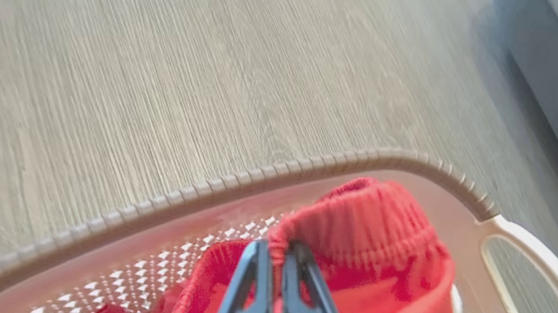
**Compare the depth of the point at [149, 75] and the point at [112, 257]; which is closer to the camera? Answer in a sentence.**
That's the point at [112, 257].

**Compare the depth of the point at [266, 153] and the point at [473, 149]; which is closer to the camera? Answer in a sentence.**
That's the point at [266, 153].

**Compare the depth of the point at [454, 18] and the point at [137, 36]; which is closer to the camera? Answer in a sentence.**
That's the point at [137, 36].

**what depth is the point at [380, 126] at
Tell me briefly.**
Roughly 435 mm.

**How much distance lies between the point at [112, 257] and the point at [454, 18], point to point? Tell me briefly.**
~496 mm

